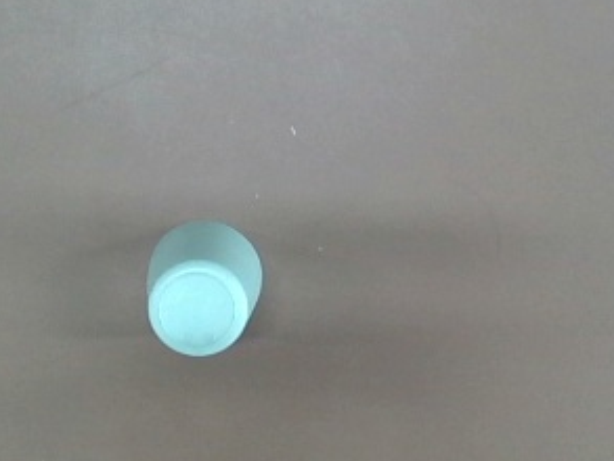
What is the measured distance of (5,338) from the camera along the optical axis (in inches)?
21.07

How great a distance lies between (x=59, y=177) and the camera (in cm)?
52.0

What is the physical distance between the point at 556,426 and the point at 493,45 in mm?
268

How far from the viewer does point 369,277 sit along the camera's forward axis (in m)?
0.546

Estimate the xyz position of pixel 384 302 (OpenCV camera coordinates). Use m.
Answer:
(0.052, 0.048, 0.549)

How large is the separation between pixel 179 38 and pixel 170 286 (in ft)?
0.540

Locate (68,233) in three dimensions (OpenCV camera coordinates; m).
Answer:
(-0.155, 0.002, 0.526)

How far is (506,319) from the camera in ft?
1.828

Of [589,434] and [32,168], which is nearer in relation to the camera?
[32,168]

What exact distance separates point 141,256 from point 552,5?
1.028 ft

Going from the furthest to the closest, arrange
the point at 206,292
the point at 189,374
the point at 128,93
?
1. the point at 189,374
2. the point at 128,93
3. the point at 206,292

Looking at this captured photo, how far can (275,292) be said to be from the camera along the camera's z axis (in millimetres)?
543

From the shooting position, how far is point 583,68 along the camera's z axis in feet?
1.743

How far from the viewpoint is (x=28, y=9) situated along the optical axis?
50.0 centimetres

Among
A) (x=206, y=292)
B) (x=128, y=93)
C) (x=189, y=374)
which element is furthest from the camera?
(x=189, y=374)

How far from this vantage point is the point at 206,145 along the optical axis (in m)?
0.523

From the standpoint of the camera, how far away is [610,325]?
0.564 metres

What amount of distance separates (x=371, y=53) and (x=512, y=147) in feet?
0.369

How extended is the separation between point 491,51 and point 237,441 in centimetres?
31.2

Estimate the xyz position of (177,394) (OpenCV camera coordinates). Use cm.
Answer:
(-8.8, 11.1, 55.0)

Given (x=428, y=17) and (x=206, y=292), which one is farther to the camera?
(x=428, y=17)

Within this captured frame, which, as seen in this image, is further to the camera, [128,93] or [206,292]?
[128,93]

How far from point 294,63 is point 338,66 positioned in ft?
0.093
